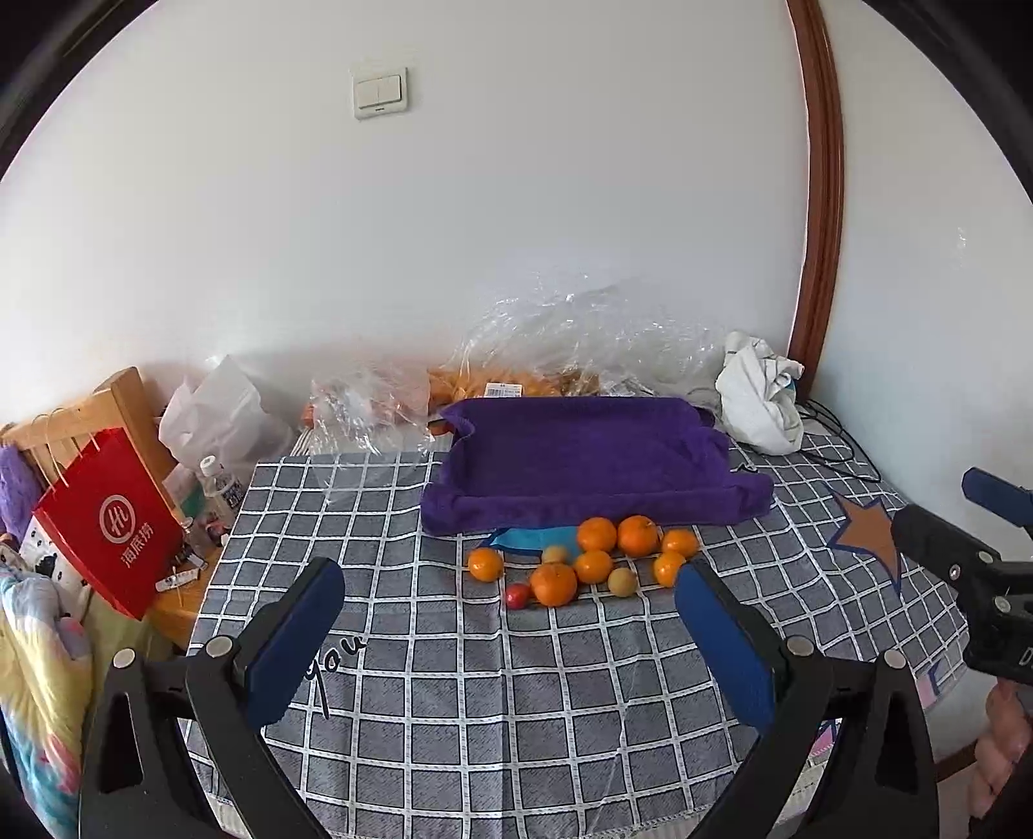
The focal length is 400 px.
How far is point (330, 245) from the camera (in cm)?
54.5
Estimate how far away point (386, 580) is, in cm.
35.6
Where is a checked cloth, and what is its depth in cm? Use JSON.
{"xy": [516, 696], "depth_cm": 26.2}
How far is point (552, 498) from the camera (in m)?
0.395
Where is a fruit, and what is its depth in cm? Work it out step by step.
Position in the image: (584, 561)
Opposite edges: (573, 567), (613, 567)
Size in the image = 613 − 573 = 40 px
Actual size ≈ 3.7 cm
Distance from the camera = focal length × actual size / size in the image = 400 × 3.7 / 40 = 37.0 cm
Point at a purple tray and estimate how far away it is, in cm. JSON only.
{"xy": [581, 452], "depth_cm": 50.8}
